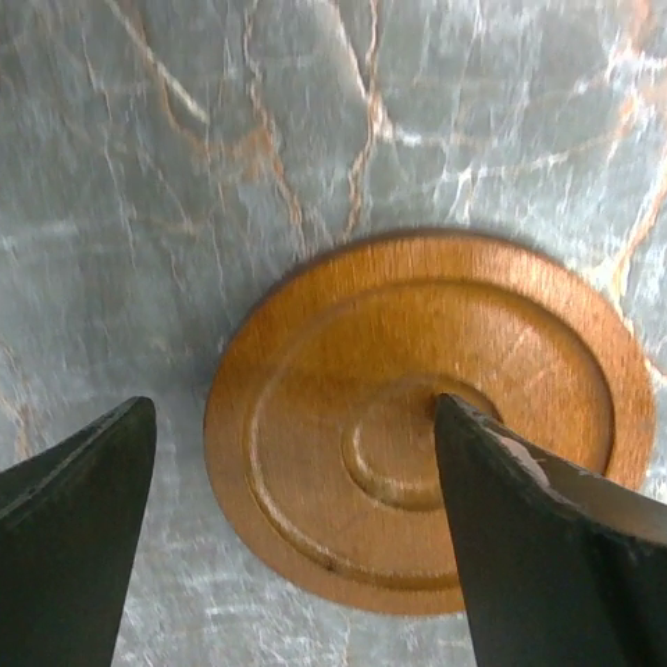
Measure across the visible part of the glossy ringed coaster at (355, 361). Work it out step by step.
True size ≈ 11.2 cm
Opposite edges: (239, 537), (593, 289)
Apparent size = √((593 − 239)² + (537 − 289)²) = 432 px
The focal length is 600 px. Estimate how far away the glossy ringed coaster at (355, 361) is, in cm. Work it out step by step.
Depth = focal length × true size / apparent size = 600 × 11.2 / 432 = 15.6 cm
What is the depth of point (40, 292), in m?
0.148
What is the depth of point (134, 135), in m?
0.133
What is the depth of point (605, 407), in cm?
14.5
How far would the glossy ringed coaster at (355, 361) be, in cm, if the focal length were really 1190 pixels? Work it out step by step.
Depth = focal length × true size / apparent size = 1190 × 11.2 / 432 = 30.9 cm
